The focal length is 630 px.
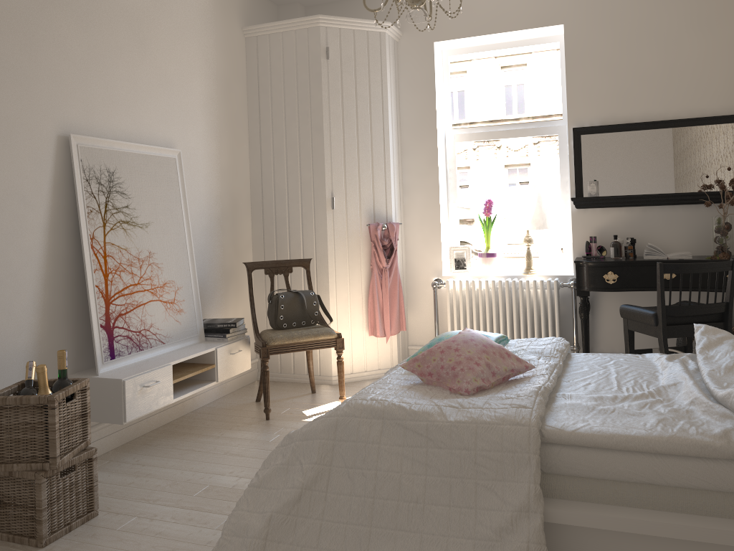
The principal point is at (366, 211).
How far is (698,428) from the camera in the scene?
184 centimetres

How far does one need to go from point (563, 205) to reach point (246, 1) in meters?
2.81

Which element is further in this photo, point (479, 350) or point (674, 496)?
point (479, 350)

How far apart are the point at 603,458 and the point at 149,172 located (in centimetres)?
274

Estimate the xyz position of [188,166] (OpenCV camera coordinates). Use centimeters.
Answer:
(-112, -29, 398)

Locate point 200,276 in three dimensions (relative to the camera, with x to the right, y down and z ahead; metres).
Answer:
(-1.07, 0.41, 4.05)

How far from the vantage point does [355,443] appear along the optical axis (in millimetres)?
2093

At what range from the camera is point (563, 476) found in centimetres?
191

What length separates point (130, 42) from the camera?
353 cm

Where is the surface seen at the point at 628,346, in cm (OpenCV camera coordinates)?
(152, 78, 367)

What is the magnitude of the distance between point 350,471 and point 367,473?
6cm

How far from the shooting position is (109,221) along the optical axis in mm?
3228

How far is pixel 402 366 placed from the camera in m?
2.46

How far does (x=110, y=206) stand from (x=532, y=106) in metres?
3.15

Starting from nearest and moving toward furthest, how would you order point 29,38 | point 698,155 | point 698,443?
point 698,443, point 29,38, point 698,155

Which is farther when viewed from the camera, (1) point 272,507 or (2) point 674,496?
(1) point 272,507

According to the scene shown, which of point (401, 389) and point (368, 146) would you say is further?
point (368, 146)

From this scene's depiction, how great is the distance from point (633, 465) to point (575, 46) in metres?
3.32

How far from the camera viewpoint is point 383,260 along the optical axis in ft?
14.8

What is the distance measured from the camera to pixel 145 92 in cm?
363

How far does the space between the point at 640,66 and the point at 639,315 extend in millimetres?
1800

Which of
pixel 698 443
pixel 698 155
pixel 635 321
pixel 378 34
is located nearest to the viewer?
pixel 698 443

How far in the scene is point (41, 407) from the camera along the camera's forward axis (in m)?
2.31
